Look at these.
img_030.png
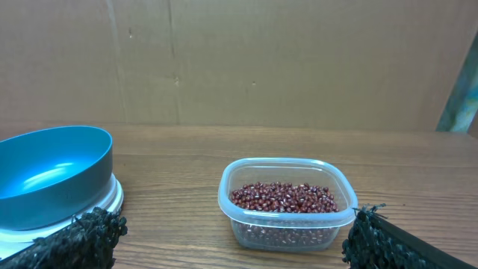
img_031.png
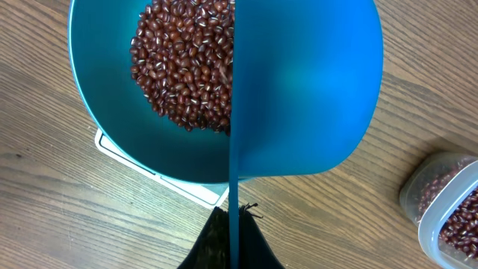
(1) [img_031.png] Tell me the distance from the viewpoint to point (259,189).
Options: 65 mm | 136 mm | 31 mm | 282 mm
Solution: 282 mm
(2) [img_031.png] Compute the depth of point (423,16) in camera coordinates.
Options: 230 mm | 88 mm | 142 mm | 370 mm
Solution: 230 mm
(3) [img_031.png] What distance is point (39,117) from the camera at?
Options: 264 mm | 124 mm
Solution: 264 mm
